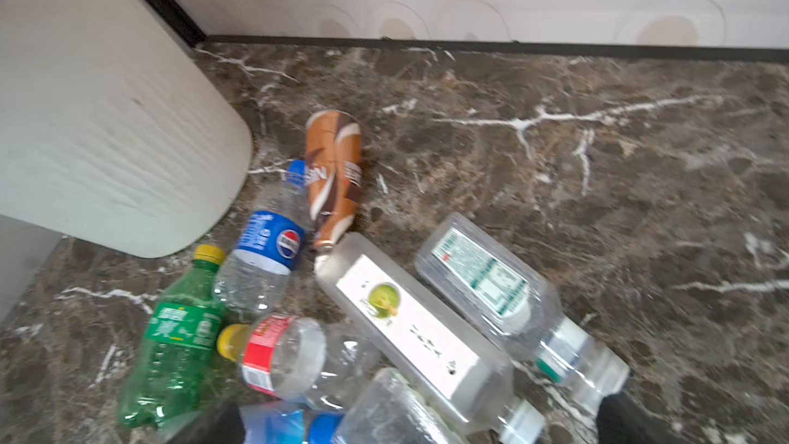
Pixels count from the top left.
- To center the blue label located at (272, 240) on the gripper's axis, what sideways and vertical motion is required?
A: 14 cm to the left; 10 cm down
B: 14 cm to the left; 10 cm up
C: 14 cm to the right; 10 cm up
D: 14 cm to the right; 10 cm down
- A: 14 cm to the left; 10 cm down
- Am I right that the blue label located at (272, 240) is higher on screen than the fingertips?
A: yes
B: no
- A: yes
